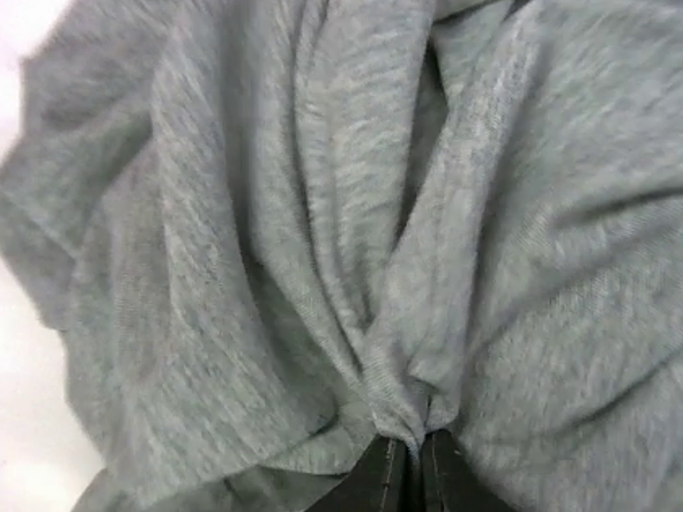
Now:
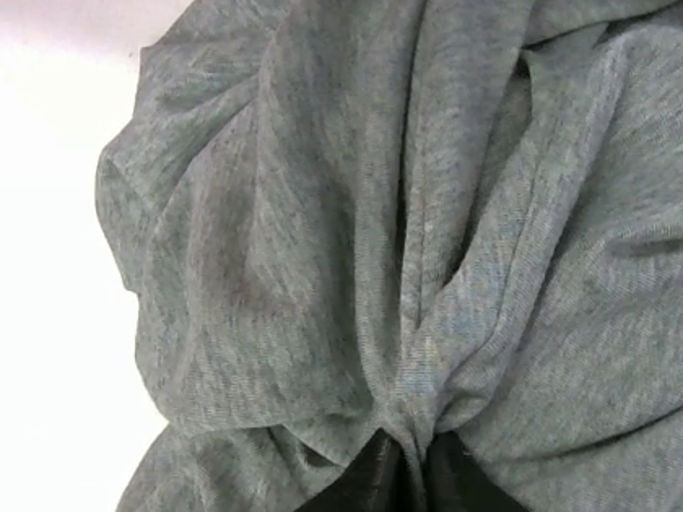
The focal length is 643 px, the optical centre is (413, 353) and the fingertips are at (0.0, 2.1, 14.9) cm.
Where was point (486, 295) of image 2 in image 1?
[416, 290]
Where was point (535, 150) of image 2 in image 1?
[449, 132]
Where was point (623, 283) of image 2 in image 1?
[574, 255]
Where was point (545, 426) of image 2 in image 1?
[512, 400]
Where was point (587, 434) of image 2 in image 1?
[554, 404]
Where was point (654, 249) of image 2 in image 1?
[600, 213]
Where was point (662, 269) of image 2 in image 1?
[612, 231]
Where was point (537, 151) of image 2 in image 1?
[451, 133]
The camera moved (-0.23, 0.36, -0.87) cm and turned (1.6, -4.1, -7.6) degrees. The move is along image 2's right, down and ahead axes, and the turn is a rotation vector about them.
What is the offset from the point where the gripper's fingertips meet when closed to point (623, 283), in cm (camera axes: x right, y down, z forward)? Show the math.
Same point in image 1: (574, 255)
Lens distortion: small
Corrected for the turn = (574, 255) rotated by (-1.6, 4.1, 7.6) degrees = (634, 297)
Shift in y = 297 − 283 = 14 px
Pixels from centre = 297 − 353 = -56 px
Depth = (focal length × move down − pixels from centre × move ahead) / shift = (643 × 0.36 − (-56) × (-0.87)) / 14 = (231.48 − 48.72) / 14 = 182.76 / 14 = 13.1 cm
Right of the camera = (x − centre x) × depth / focal length = (623 − 413) × 13.1 / 643 = 4.3 cm
Down from the camera = (y − centre y) × depth / focal length = (283 − 353) × 13.1 / 643 = -1.4 cm
Offset = (right, down, depth) − fingertips = (4.3, -1.4, 13.1) − (0.0, 2.1, 14.9) = (4.3, -3.5, -1.8) cm
If I closed now, would that point be between the fingertips? no
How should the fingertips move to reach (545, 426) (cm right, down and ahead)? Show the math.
Same point in image 1: (512, 400)
Lens distortion: small
Corrected for the turn = (512, 400) rotated by (-1.6, 4.1, 7.6) degrees = (551, 435)
Shift in y = 435 − 426 = 9 px, too small to triangulate
Estimated depth ≈ 13.9 cm
Right of the camera = (x − centre x) × depth / focal length = (545 − 413) × 13.9 / 643 = 2.9 cm
Down from the camera = (y − centre y) × depth / focal length = (426 − 353) × 13.9 / 643 = 1.6 cm
Offset = (right, down, depth) − fingertips = (2.9, 1.6, 13.9) − (0.0, 2.1, 14.9) = (2.9, -0.5, -1.0) cm
If I closed now, would that point be between the fingertips? maybe
